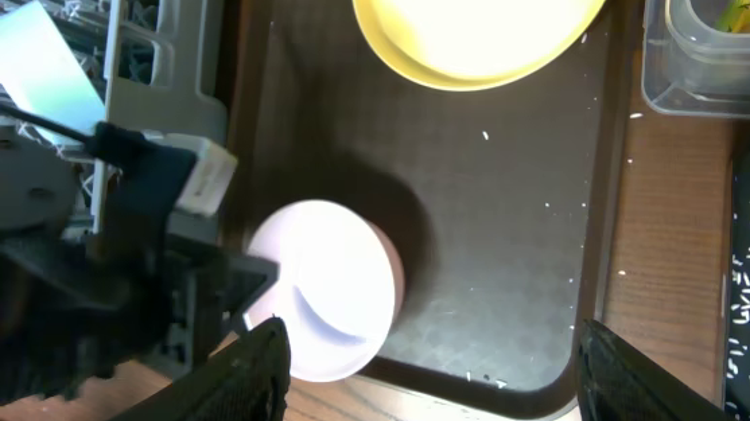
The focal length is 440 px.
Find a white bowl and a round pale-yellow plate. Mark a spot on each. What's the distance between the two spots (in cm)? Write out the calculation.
White bowl: at (333, 297), depth ≈ 33.8 cm
Round pale-yellow plate: at (471, 19), depth ≈ 30.7 cm
Difference in the image plane ≈ 22.8 cm
Depth difference = 33.8 − 30.7 = 3.1 cm
Total distance = √(difference in the image plane² + depth difference²) = √(22.8² + 3.1²) = 23.0 cm
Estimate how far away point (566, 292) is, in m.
0.28
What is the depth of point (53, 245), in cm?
16.5
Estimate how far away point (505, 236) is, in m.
0.30
